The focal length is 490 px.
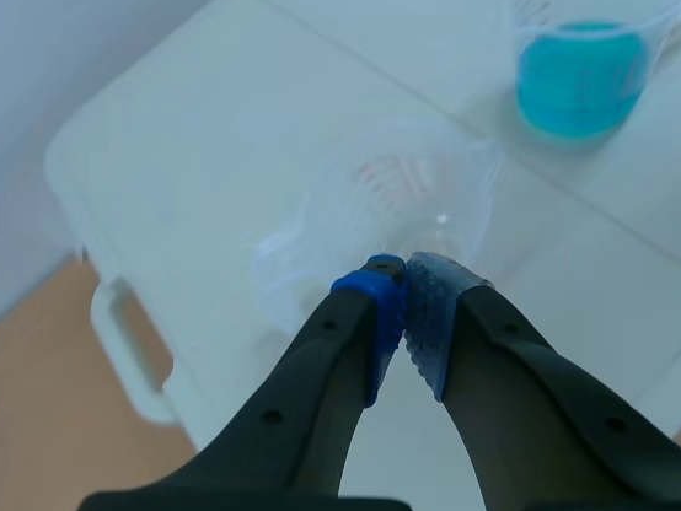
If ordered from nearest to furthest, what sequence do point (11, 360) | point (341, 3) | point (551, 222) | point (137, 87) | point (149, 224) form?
1. point (551, 222)
2. point (149, 224)
3. point (341, 3)
4. point (137, 87)
5. point (11, 360)

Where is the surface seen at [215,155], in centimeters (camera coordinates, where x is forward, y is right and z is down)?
(40.1, -10.2, -8.2)

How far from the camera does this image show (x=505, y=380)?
0.084 m

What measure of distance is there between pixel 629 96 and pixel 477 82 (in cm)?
10.3

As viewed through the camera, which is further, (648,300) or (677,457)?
(648,300)

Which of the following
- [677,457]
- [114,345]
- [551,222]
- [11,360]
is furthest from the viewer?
[11,360]

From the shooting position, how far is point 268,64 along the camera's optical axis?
431 millimetres

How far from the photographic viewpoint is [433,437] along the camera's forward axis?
0.819 ft

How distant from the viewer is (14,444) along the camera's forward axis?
61.8 cm

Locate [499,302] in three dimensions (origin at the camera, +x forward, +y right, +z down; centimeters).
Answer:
(10.1, 3.4, 1.0)

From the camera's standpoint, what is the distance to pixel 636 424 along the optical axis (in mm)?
65

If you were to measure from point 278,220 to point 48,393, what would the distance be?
0.487 m

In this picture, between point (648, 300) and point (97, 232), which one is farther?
point (97, 232)

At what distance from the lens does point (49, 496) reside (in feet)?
1.866

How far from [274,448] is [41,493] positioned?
66.5cm

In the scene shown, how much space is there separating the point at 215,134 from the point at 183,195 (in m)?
0.062

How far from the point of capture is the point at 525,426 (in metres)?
0.078

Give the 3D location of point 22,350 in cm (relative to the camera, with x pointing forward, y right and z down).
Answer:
(68.4, -44.1, 13.3)

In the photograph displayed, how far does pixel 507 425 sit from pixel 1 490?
71.7 cm

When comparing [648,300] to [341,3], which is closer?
[648,300]

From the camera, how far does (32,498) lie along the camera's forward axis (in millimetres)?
575

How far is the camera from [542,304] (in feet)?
0.859

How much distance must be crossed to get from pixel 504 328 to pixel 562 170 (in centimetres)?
23.7
